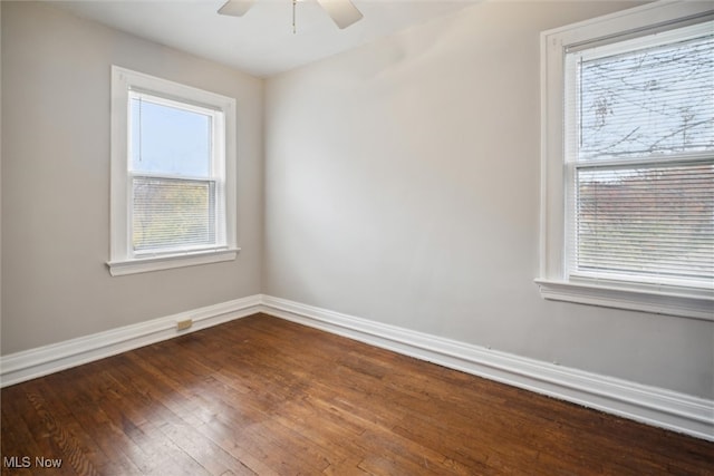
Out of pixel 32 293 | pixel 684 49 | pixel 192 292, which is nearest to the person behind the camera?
pixel 684 49

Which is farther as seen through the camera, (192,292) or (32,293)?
(192,292)

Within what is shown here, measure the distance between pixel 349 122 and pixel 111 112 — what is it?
1.91 metres

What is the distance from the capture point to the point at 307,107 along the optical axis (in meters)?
3.46

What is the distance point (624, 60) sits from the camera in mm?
1988

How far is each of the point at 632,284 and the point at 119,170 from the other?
3.65 metres

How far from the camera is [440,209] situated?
264cm

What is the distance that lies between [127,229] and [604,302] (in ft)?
11.4

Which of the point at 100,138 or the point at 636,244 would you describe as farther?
the point at 100,138

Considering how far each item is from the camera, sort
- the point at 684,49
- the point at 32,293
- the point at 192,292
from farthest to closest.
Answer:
the point at 192,292, the point at 32,293, the point at 684,49

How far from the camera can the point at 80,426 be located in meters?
1.88

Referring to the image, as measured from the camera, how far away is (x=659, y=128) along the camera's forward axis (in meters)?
1.90

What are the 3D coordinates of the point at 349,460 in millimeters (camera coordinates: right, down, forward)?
(-34, 1059, 1646)

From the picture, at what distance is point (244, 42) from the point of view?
299 cm

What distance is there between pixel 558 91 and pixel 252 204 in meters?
3.00

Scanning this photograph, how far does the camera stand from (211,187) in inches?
138

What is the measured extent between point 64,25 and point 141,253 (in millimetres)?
1751

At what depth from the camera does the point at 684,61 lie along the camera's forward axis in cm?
184

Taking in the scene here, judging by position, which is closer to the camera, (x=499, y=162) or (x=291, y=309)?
(x=499, y=162)

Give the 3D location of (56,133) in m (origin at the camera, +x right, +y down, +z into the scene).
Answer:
(-2.15, -0.75, 2.48)

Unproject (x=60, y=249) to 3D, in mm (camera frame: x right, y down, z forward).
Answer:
(-2159, 81, 2527)

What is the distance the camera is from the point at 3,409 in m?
2.01

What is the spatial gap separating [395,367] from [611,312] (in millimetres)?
1443
